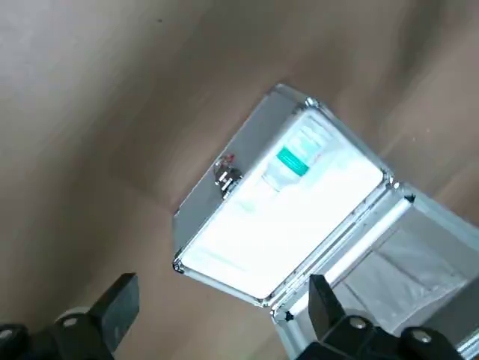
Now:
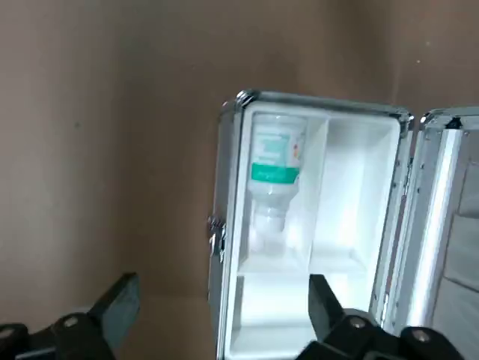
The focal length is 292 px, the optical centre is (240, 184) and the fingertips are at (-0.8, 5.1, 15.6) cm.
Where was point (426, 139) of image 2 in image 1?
[389, 198]
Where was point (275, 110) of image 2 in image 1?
[321, 122]
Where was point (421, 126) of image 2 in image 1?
[393, 188]
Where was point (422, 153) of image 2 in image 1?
[381, 205]
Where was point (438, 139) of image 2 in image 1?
[396, 202]
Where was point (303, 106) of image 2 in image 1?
[338, 130]
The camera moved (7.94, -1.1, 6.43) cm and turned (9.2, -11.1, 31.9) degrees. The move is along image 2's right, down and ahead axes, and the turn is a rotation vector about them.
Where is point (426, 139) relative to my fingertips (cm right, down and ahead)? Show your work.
Same point in image 1: (389, 198)
Lens distortion: small
With the camera's turn undone = (389, 198) rotated by (-9.2, 11.1, -31.9) degrees = (461, 139)
Parallax in x = 461 − 426 = 35 px
Pixels from centre = 461 − 240 = 221 px
Depth = (focal length × move right − pixels from centre × move ahead) / parallax = (292 × 7.94 − 221 × 6.43) / 35 = (2318.48 − 1421.03) / 35 = 897.45 / 35 = 25.6 cm
Right of the camera = (x − centre x) × depth / focal length = (426 − 240) × 25.6 / 292 = 16.3 cm
Down from the camera = (y − centre y) × depth / focal length = (139 − 184) × 25.6 / 292 = -3.9 cm
From the fingertips = (right, down, depth) − fingertips = (16.3, -3.9, 25.6) − (-0.8, 5.1, 15.6) = (17.1, -9.0, 10.0) cm
Between the fingers? no
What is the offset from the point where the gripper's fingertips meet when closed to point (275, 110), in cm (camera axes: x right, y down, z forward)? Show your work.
Same point in image 1: (321, 122)
Lens distortion: small
With the camera's turn undone = (321, 122) rotated by (-9.2, 11.1, -31.9) degrees = (344, 116)
Parallax in x = 344 − 275 = 69 px
Pixels from centre = 344 − 240 = 104 px
Depth = (focal length × move right − pixels from centre × move ahead) / parallax = (292 × 7.94 − 104 × 6.43) / 69 = (2318.48 − 668.72) / 69 = 1649.76 / 69 = 23.9 cm
Right of the camera = (x − centre x) × depth / focal length = (275 − 240) × 23.9 / 292 = 2.9 cm
Down from the camera = (y − centre y) × depth / focal length = (110 − 184) × 23.9 / 292 = -6.1 cm
From the fingertips = (right, down, depth) − fingertips = (2.9, -6.1, 23.9) − (-0.8, 5.1, 15.6) = (3.7, -11.2, 8.3) cm
Between the fingers? no
